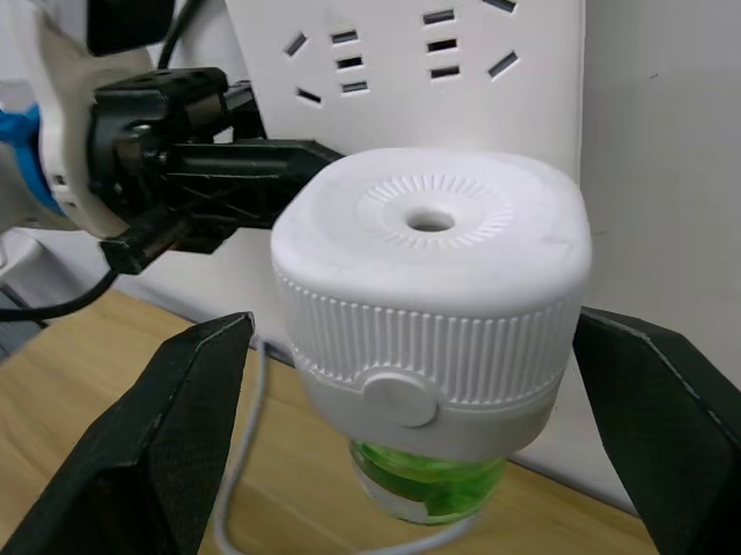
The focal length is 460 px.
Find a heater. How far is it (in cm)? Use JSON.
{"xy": [431, 295], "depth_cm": 6.7}
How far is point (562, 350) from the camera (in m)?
0.075
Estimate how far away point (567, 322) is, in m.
0.072
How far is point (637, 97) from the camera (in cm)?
14.2
